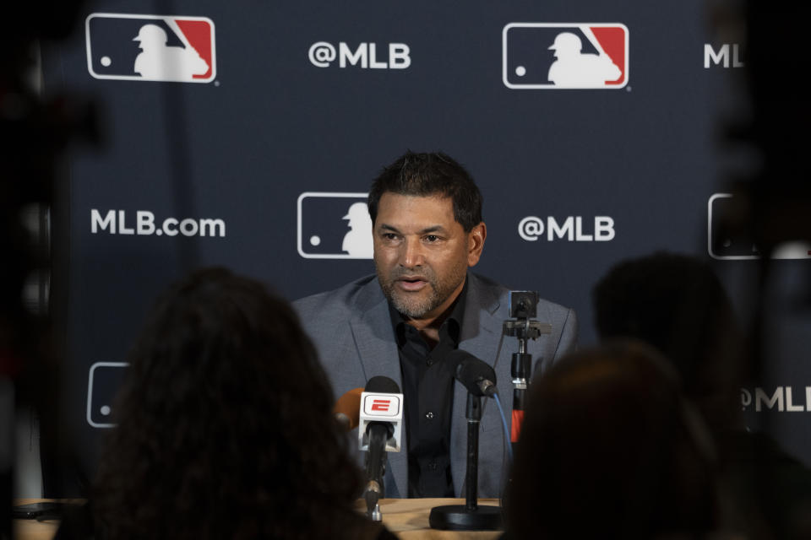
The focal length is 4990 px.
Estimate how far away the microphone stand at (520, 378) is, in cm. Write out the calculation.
Edge pixels: (510, 304), (518, 438)
Actual span parallel to the image plane ≈ 18.8 cm
Span in the image = √((518 - 510)² + (438 - 304)²) = 134 px
Distance from the camera = focal length · actual span / span in the image = 4990 · 18.8 / 134 = 700.1 cm
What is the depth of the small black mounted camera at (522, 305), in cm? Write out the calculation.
Edge pixels: (509, 300), (539, 300)
Actual span parallel to the image plane ≈ 4.2 cm
Span in the image = 539 - 509 = 30 px
Distance from the camera = focal length · actual span / span in the image = 4990 · 4.2 / 30 = 698.6 cm
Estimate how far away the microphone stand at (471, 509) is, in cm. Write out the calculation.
Edge pixels: (469, 393), (468, 531)
Actual span parallel to the image plane ≈ 19.4 cm
Span in the image = √((469 - 468)² + (531 - 393)²) = 138 px
Distance from the camera = focal length · actual span / span in the image = 4990 · 19.4 / 138 = 701.5 cm
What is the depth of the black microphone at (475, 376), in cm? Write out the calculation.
Edge pixels: (448, 360), (496, 389)
Actual span parallel to the image plane ≈ 7.8 cm
Span in the image = √((496 - 448)² + (389 - 360)²) = 56 px
Distance from the camera = focal length · actual span / span in the image = 4990 · 7.8 / 56 = 695.0 cm
